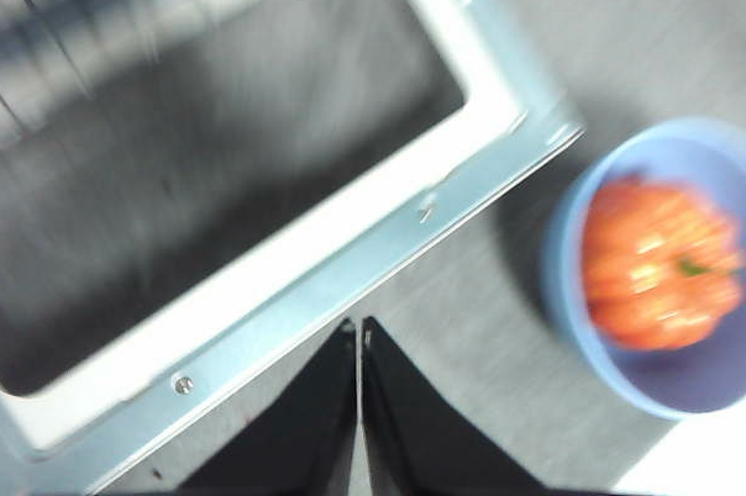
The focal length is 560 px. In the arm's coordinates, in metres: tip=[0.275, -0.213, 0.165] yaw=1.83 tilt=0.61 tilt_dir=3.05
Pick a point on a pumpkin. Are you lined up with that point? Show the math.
Pumpkin: pixel (662, 258)
Spot straight below the gripper: (304, 316)
Error right in the image ~ 0.162 m
Error up in the image ~ 0.024 m
Image right, in the arm's axes = (cos(yaw), sin(yaw)) = (cos(1.83), sin(1.83)) = (-0.256, 0.967)
Image up, in the arm's axes = (-sin(yaw), cos(yaw)) = (-0.967, -0.256)
Move = error right * image right + error up * image up = 0.162 * (-0.256, 0.967) + 0.024 * (-0.967, -0.256) = (-0.065, 0.151) m
New position = tip + move = (0.275, -0.213) + (-0.065, 0.151) = (0.210, -0.062) m
Distance to move = sqrt((-0.065)**2 + 0.151**2) = 0.164 m
Lined up (within 0.02 m)? 0.164 >= 0.02, so no
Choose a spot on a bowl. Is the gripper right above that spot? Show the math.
Bowl: pixel (694, 151)
Spot straight below the gripper: (304, 316)
Error right in the image ~ 0.197 m
Error up in the image ~ 0.081 m
Image right, in the arm's axes = (cos(yaw), sin(yaw)) = (cos(1.83), sin(1.83)) = (-0.256, 0.967)
Image up, in the arm's axes = (-sin(yaw), cos(yaw)) = (-0.967, -0.256)
Move = error right * image right + error up * image up = 0.197 * (-0.256, 0.967) + 0.081 * (-0.967, -0.256) = (-0.129, 0.170) m
New position = tip + move = (0.275, -0.213) + (-0.129, 0.170) = (0.146, -0.043) m
Distance to move = sqrt((-0.129)**2 + 0.170**2) = 0.213 m
Lined up (within 0.02 m)? 0.213 >= 0.02, so no
